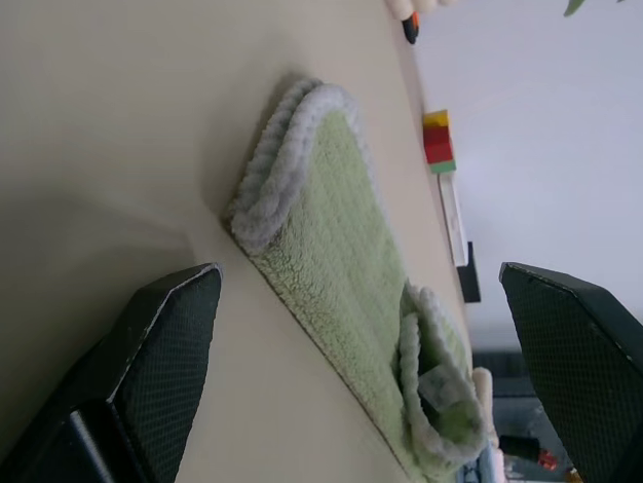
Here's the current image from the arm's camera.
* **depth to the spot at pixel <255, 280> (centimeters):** 12.0
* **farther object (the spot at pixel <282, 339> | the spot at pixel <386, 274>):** spot at pixel <386, 274>
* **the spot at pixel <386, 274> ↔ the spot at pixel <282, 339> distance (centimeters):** 10.1
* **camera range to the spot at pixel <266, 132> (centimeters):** 12.6
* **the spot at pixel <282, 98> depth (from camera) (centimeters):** 13.9
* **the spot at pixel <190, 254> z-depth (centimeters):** 9.9
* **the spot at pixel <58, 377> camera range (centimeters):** 6.8
